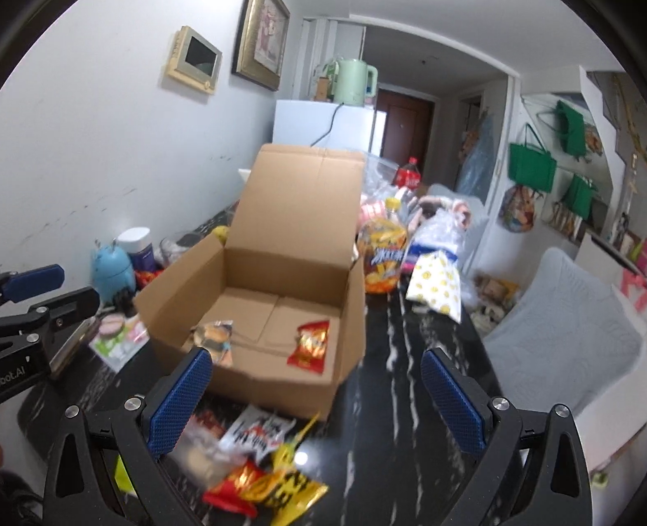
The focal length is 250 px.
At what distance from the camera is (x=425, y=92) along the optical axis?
115.48 inches

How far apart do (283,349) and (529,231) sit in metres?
2.281

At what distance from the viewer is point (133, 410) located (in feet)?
0.175

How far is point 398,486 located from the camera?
0.634 ft

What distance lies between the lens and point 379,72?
262.1cm

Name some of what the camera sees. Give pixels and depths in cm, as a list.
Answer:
- orange snack bottle (382, 257): 48.5 cm
- white pack (260, 432): 22.3 cm
- yellow smiley bag (435, 281): 51.4 cm
- brown-striped snack pack (213, 337): 33.0 cm
- open cardboard box (281, 257): 43.8 cm
- red snack pack (310, 343): 35.2 cm

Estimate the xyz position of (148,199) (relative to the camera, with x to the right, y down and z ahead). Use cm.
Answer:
(-41.2, -15.7, 48.7)

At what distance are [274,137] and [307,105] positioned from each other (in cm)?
21.5

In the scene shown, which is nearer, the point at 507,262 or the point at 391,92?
the point at 507,262

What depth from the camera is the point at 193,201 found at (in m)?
0.699

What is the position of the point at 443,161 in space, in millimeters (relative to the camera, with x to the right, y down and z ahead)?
(1657, -1416, 3028)

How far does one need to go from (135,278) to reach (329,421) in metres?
0.432

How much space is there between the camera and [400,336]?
424mm

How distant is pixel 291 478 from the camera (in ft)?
0.558

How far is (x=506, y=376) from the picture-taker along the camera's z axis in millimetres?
503

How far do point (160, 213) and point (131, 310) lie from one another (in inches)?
11.51

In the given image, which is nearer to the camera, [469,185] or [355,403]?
[355,403]

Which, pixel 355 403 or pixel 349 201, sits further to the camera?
pixel 349 201
